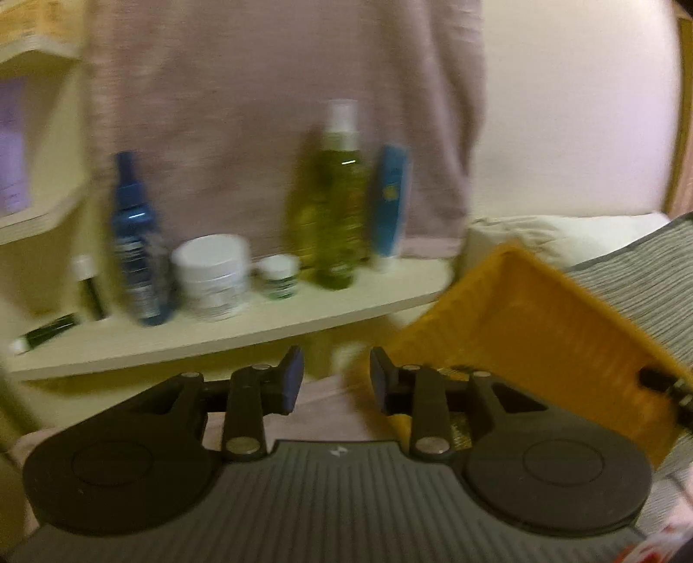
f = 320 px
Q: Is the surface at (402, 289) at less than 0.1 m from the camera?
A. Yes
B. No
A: B. No
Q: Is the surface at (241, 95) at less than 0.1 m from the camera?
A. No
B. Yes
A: A. No
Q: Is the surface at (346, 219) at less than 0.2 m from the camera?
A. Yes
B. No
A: B. No
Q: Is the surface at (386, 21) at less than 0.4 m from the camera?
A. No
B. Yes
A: B. Yes
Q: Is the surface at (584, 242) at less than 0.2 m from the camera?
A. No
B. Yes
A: A. No
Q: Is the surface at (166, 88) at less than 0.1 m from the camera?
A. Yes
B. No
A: B. No
